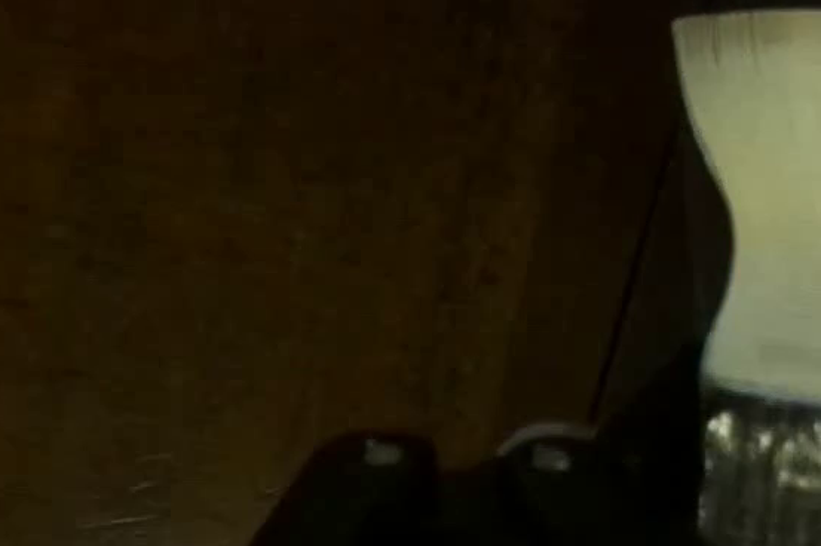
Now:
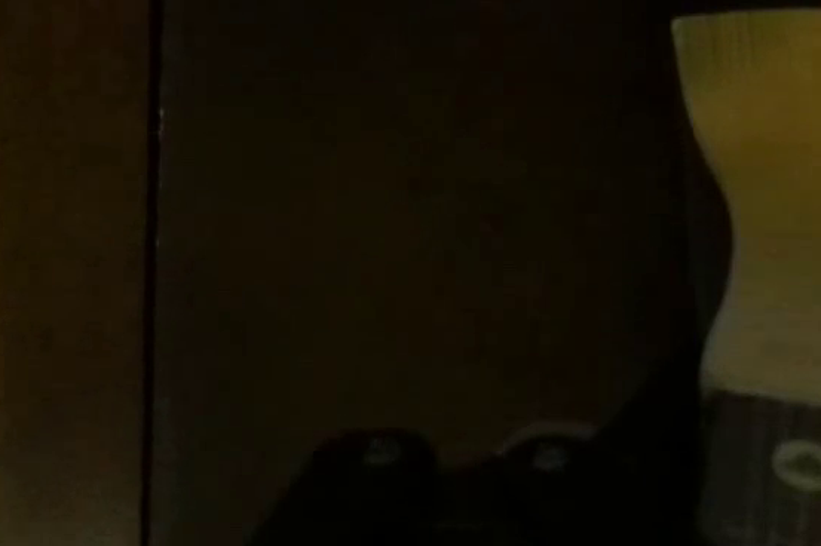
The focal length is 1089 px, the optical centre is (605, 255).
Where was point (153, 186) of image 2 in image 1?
[596, 388]
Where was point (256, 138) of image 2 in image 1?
[671, 357]
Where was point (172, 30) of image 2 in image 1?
[634, 295]
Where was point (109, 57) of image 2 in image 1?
[590, 311]
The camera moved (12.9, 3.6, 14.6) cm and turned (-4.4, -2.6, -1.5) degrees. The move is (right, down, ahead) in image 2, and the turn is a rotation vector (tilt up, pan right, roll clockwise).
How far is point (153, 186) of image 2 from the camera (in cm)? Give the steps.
In image 1: (596, 388)
Lens distortion: small
Without the rotation = (596, 388) rotated by (4.4, 2.6, 1.5) degrees = (643, 304)
Shift in x = 643 − 153 = 490 px
Pixels from centre = 643 − 605 = 38 px
Depth = (focal length × move right − pixels from centre × move ahead) / shift = (1089 × 12.9 − 38 × 14.6) / 490 = (14048.1 − 554.8) / 490 = 13493.3 / 490 = 27.5 cm
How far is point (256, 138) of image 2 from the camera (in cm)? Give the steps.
In image 1: (671, 357)
Lens distortion: small
Without the rotation = (671, 357) rotated by (4.4, 2.6, 1.5) degrees = (719, 276)
Shift in x = 719 − 256 = 463 px
Pixels from centre = 719 − 605 = 114 px
Depth = (focal length × move right − pixels from centre × move ahead) / shift = (1089 × 12.9 − 114 × 14.6) / 463 = (14048.1 − 1664.4) / 463 = 12383.7 / 463 = 26.7 cm
